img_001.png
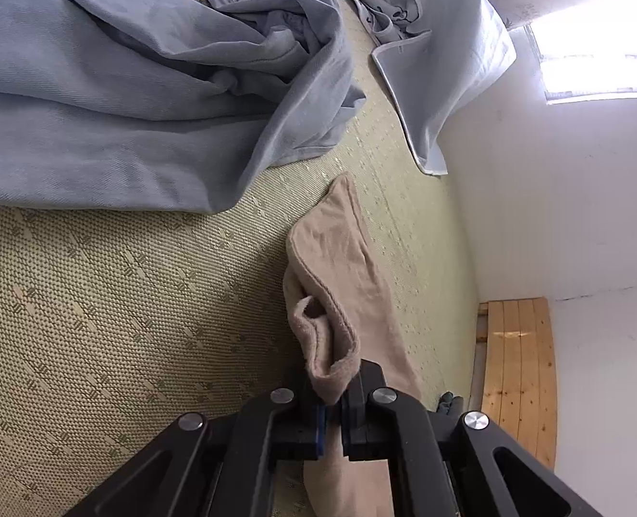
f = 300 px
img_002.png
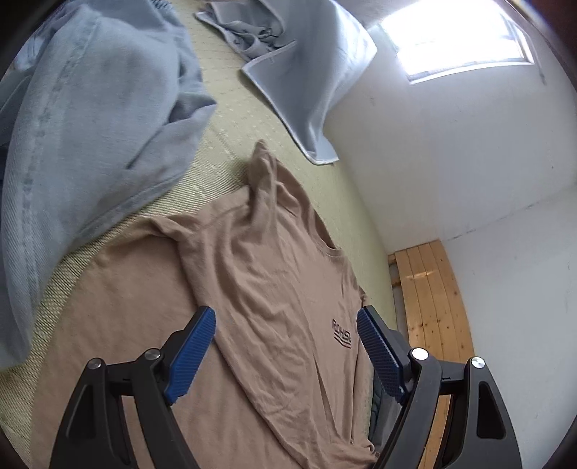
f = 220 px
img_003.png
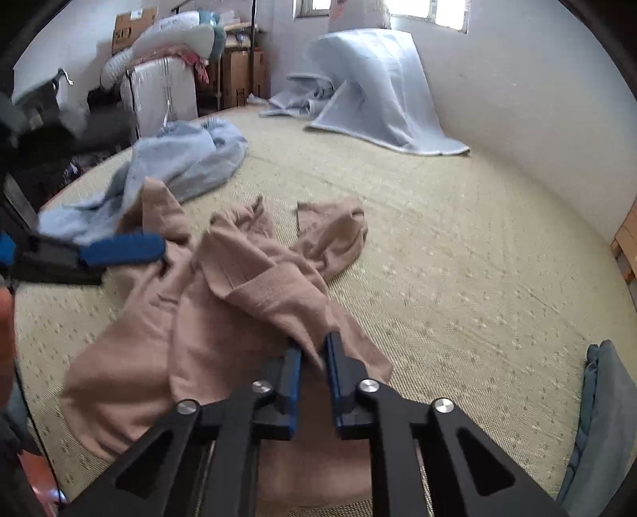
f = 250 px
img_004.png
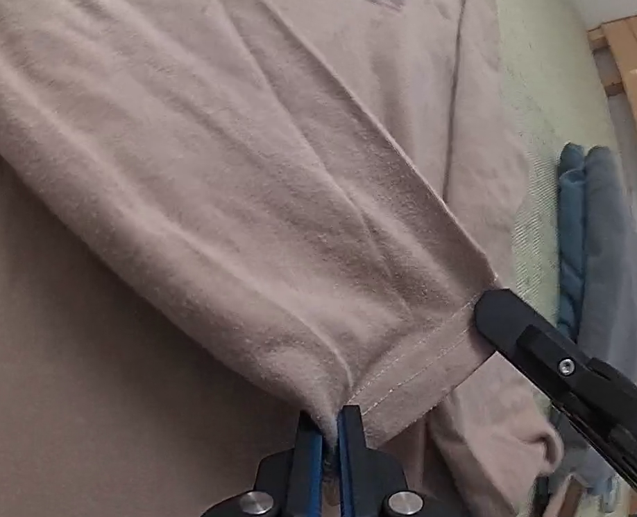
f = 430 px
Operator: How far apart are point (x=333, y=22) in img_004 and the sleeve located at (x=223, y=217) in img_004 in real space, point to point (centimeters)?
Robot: 14.2 centimetres
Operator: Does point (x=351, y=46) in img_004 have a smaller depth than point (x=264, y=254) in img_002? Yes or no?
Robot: yes
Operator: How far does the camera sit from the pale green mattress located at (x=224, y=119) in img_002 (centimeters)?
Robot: 28.9 centimetres
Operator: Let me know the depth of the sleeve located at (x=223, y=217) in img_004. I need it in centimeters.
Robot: 12.9 centimetres
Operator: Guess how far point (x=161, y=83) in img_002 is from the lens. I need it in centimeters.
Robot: 10.8 centimetres
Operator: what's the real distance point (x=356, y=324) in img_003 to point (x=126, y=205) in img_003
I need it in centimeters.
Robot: 35.8 centimetres
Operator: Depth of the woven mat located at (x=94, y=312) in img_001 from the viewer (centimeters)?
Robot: 12.7 centimetres
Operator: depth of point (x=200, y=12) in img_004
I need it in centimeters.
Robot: 14.3 centimetres
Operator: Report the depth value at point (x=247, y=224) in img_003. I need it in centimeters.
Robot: 27.4 centimetres
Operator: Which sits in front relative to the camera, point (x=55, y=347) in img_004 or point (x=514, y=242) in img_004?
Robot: point (x=55, y=347) in img_004
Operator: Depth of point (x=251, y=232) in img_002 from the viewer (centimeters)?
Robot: 25.2 centimetres
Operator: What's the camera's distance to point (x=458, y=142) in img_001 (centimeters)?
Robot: 112.8 centimetres
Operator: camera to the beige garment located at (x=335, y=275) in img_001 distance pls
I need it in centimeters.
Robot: 30.9 centimetres
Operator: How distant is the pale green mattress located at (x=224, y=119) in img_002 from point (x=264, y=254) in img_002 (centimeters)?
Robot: 21.7 centimetres
